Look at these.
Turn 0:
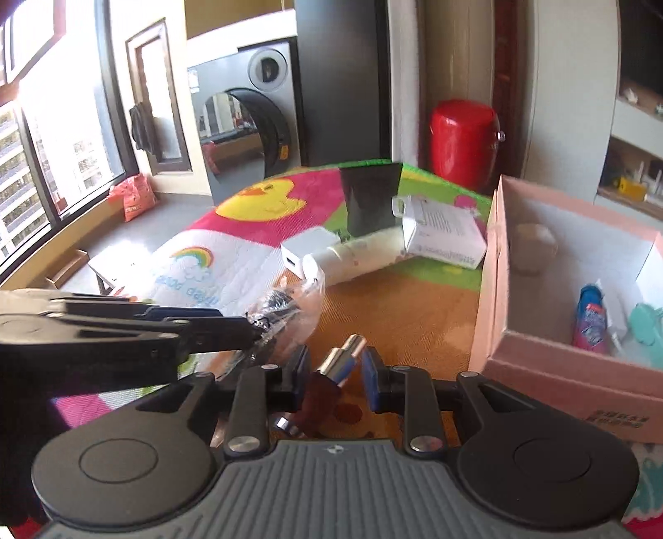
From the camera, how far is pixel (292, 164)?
126.1 cm
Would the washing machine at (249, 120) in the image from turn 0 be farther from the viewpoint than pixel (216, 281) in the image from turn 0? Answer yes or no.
yes
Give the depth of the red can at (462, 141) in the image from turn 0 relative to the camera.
90.8 cm
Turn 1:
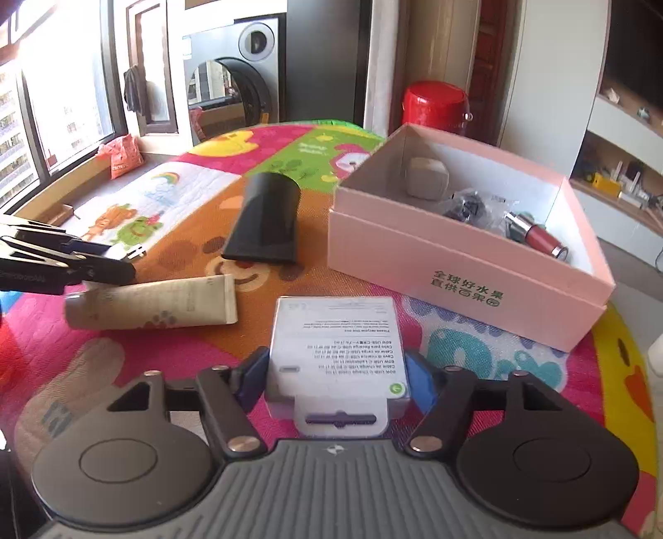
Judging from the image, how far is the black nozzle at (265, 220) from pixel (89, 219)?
23.9 cm
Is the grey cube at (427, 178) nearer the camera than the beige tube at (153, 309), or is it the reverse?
the beige tube
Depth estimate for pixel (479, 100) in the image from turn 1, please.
138.9 cm
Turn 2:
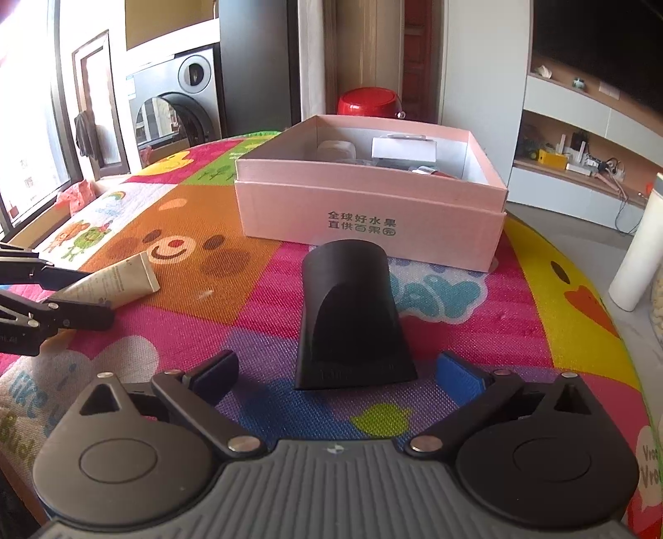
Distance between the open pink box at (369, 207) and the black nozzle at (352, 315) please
9.4 cm
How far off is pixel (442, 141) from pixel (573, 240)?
40.7 cm
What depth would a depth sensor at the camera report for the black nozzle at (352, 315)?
14.0 cm
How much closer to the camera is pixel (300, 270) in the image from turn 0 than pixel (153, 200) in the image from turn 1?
5.1 cm
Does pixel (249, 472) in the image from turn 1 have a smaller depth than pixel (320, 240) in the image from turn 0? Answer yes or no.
yes
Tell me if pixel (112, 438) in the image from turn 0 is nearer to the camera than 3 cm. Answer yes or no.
no
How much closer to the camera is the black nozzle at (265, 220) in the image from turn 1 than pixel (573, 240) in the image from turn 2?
26.8 cm
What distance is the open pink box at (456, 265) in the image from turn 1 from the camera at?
17.9 cm
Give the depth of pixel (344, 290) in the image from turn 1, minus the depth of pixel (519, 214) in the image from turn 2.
-127.7 cm
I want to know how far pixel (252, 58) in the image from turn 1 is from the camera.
106.1 cm
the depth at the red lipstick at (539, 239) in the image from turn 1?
22.2 cm
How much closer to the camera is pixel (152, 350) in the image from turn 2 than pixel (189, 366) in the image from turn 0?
3.0 cm
